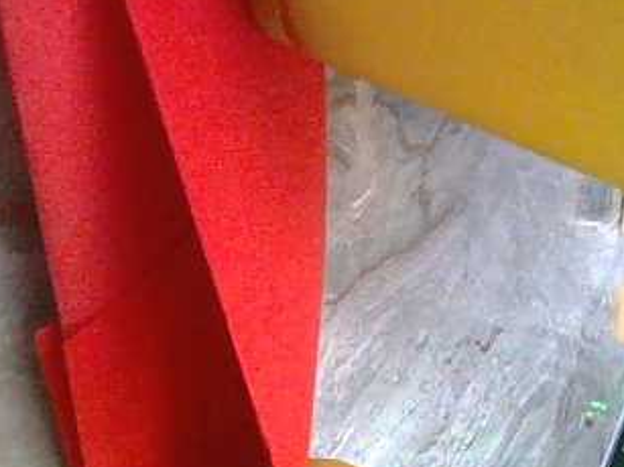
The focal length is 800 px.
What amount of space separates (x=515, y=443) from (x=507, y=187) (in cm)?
7.3

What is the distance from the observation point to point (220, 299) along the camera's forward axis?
0.07m

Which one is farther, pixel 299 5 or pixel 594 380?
pixel 594 380

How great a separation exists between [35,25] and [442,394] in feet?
0.38

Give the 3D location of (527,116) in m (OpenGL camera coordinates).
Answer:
(0.016, 0.009, -0.061)

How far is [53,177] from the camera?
0.06 metres

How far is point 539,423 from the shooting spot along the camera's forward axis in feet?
0.73

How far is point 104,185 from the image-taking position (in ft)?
0.21

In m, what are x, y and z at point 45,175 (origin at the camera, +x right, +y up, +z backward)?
(-0.021, 0.005, -0.061)

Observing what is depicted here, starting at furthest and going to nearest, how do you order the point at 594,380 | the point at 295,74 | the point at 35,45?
1. the point at 594,380
2. the point at 295,74
3. the point at 35,45

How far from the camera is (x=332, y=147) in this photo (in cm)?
10.3

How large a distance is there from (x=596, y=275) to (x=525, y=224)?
8.7 centimetres

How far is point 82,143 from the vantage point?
0.06m

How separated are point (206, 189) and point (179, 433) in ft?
0.08

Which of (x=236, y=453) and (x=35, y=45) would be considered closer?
(x=35, y=45)

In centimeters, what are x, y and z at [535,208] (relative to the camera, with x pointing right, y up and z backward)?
(5.1, 0.6, -18.6)

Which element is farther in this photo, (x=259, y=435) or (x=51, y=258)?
(x=259, y=435)

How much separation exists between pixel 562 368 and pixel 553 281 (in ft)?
0.12

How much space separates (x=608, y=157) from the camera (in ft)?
0.20

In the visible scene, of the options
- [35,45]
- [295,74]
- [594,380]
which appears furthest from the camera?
[594,380]

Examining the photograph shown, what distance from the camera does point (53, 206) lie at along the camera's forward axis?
2.46 inches

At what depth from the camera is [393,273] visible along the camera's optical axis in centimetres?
12.5
